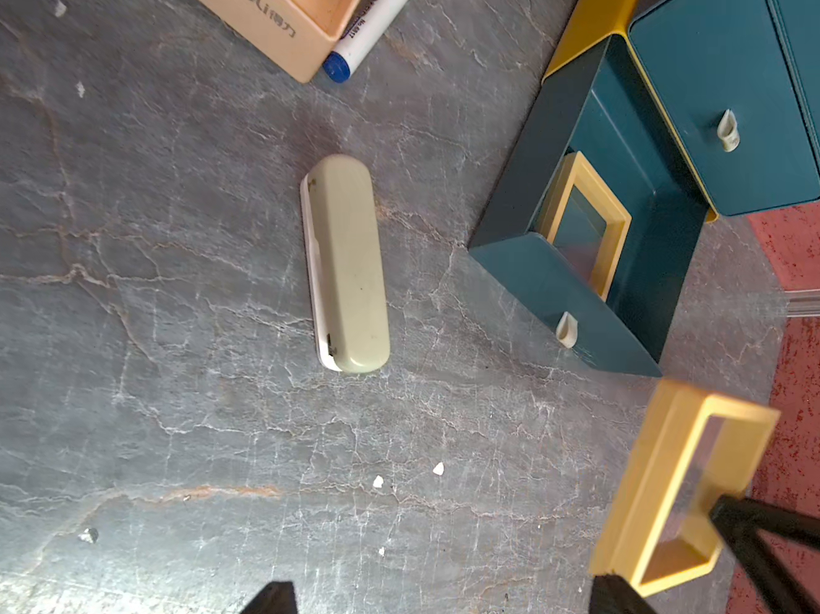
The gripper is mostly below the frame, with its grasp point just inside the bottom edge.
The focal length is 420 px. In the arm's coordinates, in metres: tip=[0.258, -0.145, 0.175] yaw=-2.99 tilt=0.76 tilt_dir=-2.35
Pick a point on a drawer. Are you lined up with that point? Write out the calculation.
Drawer: pixel (702, 39)
Where the gripper would land if it went straight down: (260, 451)
Error right in the picture: about 0.239 m
Error up in the picture: about 0.233 m
Picture right, in the arm's axes = (cos(yaw), sin(yaw)) = (cos(-2.99), sin(-2.99)) = (-0.989, -0.151)
Picture up, in the arm's axes = (-sin(yaw), cos(yaw)) = (0.151, -0.989)
Move = error right * picture right + error up * picture up = 0.239 * (-0.989, -0.151) + 0.233 * (0.151, -0.989) = (-0.201, -0.267) m
New position = tip + move = (0.258, -0.145) + (-0.201, -0.267) = (0.057, -0.412) m
Length of the move = sqrt((-0.201)^2 + (-0.267)^2) = 0.334 m
Lined up (within 0.02 m)? 0.334 >= 0.02, so no
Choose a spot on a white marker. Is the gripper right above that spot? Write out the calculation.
White marker: pixel (364, 32)
Where the gripper would land if it went straight down: (260, 451)
Error right in the picture: about 0.057 m
Error up in the picture: about 0.222 m
Picture right, in the arm's axes = (cos(yaw), sin(yaw)) = (cos(-2.99), sin(-2.99)) = (-0.989, -0.151)
Picture up, in the arm's axes = (-sin(yaw), cos(yaw)) = (0.151, -0.989)
Move = error right * picture right + error up * picture up = 0.057 * (-0.989, -0.151) + 0.222 * (0.151, -0.989) = (-0.023, -0.228) m
New position = tip + move = (0.258, -0.145) + (-0.023, -0.228) = (0.235, -0.373) m
Length of the move = sqrt((-0.023)^2 + (-0.228)^2) = 0.229 m
Lined up (within 0.02 m)? 0.229 >= 0.02, so no
